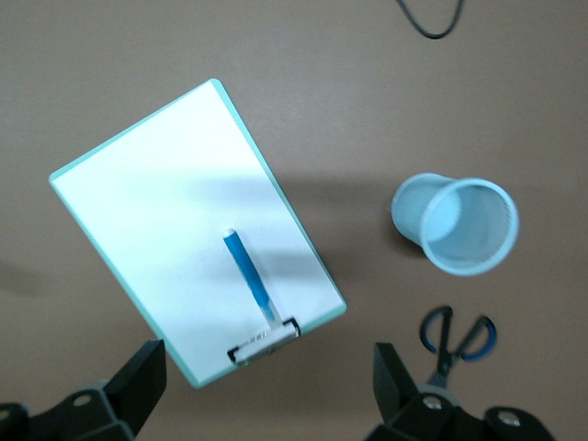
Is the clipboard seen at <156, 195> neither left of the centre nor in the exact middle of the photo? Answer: no
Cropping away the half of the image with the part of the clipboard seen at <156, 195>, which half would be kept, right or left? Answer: right
